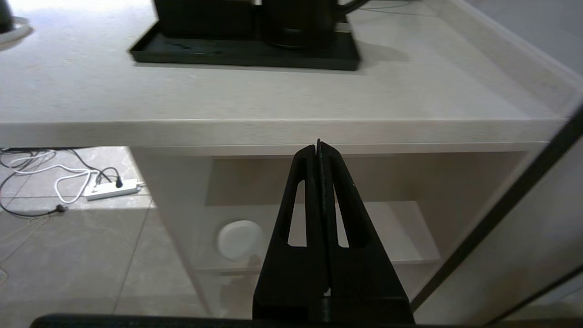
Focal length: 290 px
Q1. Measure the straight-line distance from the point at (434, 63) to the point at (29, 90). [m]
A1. I'd say 0.584 metres.

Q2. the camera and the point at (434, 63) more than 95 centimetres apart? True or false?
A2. false

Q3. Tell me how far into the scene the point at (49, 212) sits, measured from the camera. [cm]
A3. The camera is 126.8 centimetres from the point at (49, 212).

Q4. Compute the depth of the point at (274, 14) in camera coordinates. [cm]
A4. Around 46.7 centimetres.

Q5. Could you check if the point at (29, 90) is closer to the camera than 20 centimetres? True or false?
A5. false

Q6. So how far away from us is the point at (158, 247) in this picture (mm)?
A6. It's about 1184 millimetres away.

